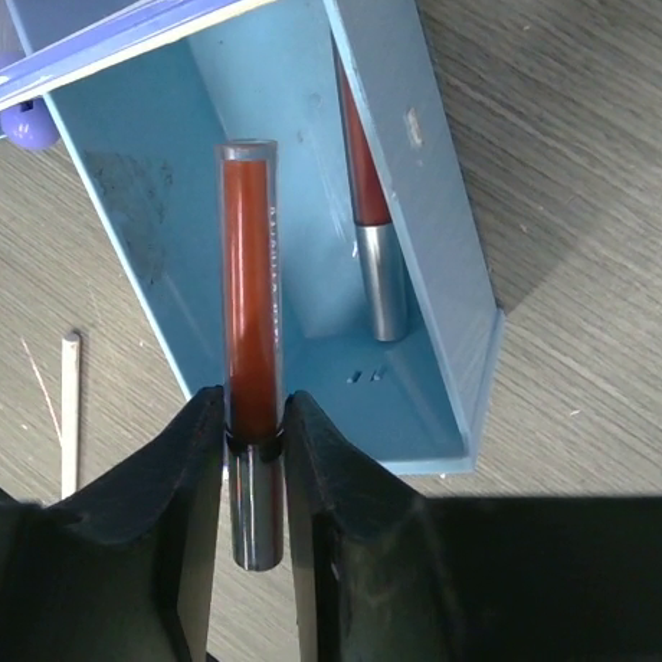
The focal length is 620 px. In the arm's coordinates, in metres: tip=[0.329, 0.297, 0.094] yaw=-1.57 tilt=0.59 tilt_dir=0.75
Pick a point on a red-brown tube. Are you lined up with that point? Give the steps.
Red-brown tube: pixel (246, 157)
Spot straight below the gripper: (348, 283)
Gap right in the image ≈ 0.006 m, ignoring height (the point only appears left of the landing spot because of the viewpoint)
Gap up in the image ≈ 0.060 m
Image right, in the arm's axes = (cos(yaw), sin(yaw)) = (cos(-1.57), sin(-1.57)) = (0.001, -1.000)
Image up, in the arm's axes = (-sin(yaw), cos(yaw)) = (1.000, 0.001)
Move = gap right · image right + gap up · image up = 0.006 · (0.001, -1.000) + 0.060 · (1.000, 0.001) = (0.060, -0.006) m
New position = tip + move = (0.329, 0.297) + (0.060, -0.006) = (0.389, 0.291) m
Distance to move = √(0.060² + (-0.006)²) = 0.060 m
Lined up (within 0.02 m)? 0.060 ≥ 0.02, so no
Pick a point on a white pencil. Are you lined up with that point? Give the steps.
White pencil: pixel (69, 435)
Spot straight below the gripper: (348, 283)
Gap right in the image ≈ -0.145 m
Gap up in the image ≈ -0.112 m
Image right, in the arm's axes = (cos(yaw), sin(yaw)) = (cos(-1.57), sin(-1.57)) = (0.001, -1.000)
Image up, in the arm's axes = (-sin(yaw), cos(yaw)) = (1.000, 0.001)
Move = gap right · image right + gap up · image up = -0.145 · (0.001, -1.000) + (-0.112) · (1.000, 0.001) = (-0.112, 0.145) m
New position = tip + move = (0.329, 0.297) + (-0.112, 0.145) = (0.217, 0.442) m
Distance to move = √((-0.112)² + 0.145²) = 0.183 m
Lined up (within 0.02 m)? 0.183 ≥ 0.02, so no
